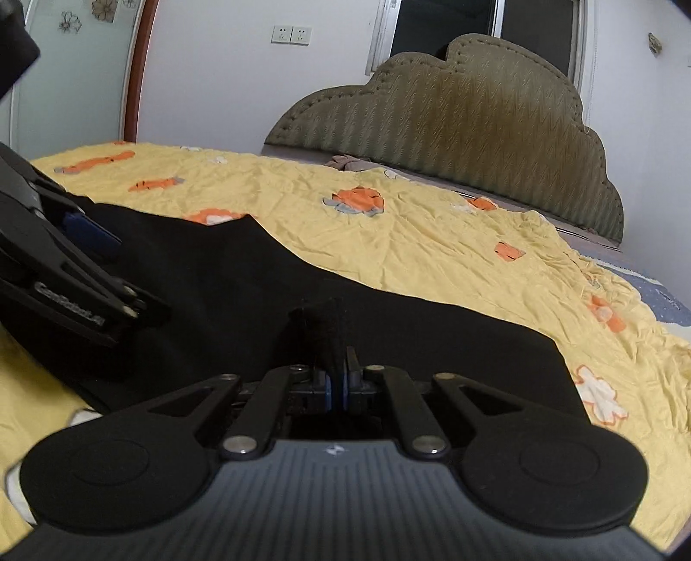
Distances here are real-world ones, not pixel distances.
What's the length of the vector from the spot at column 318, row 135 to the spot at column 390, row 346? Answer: 49.8 inches
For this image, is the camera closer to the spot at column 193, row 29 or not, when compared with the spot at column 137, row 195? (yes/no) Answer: No
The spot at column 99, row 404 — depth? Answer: 5.4 inches
